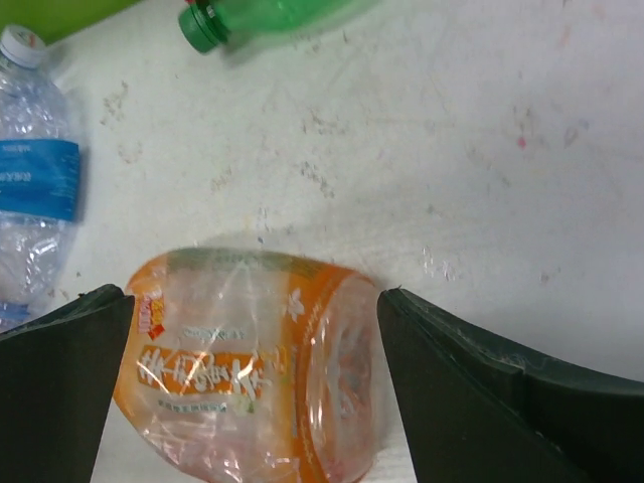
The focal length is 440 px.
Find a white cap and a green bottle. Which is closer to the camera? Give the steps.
White cap: pixel (20, 44), depth ≈ 34.9 cm
Green bottle: pixel (236, 20), depth ≈ 26.3 cm
Compare the depths: 26.3 < 34.9
Closer to the camera: green bottle
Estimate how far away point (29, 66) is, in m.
0.362
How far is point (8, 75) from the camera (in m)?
0.356
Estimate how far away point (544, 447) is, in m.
0.064
